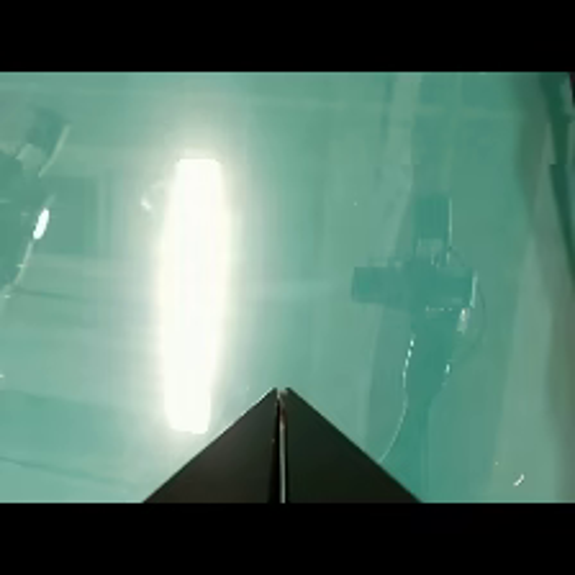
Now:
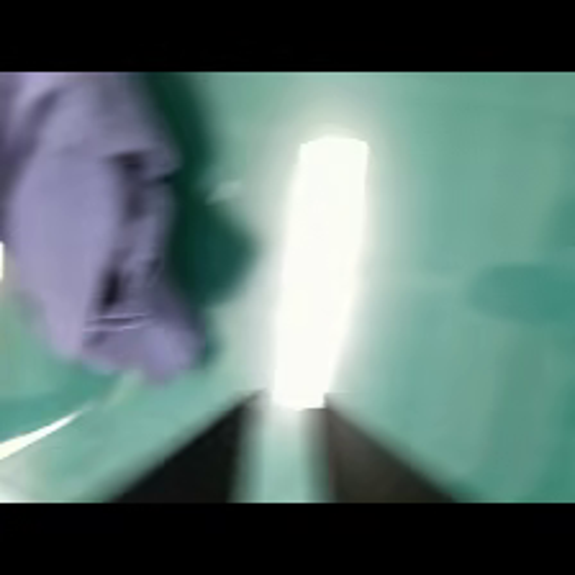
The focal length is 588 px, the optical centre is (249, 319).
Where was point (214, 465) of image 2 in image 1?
on the gripper
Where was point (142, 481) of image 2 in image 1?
on the gripper
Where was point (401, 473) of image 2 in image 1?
on the gripper
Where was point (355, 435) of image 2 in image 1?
on the gripper
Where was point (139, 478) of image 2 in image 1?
on the gripper
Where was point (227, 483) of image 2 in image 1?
on the gripper
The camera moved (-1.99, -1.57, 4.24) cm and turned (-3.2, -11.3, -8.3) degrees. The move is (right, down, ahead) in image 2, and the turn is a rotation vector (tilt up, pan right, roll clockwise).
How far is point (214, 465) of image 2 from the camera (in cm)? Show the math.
Same point in image 1: it moves with the camera, so can't triangulate
Estimated depth ~ 11.8 cm
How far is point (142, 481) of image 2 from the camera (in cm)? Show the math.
Same point in image 1: it moves with the camera, so can't triangulate
Estimated depth ~ 11.2 cm
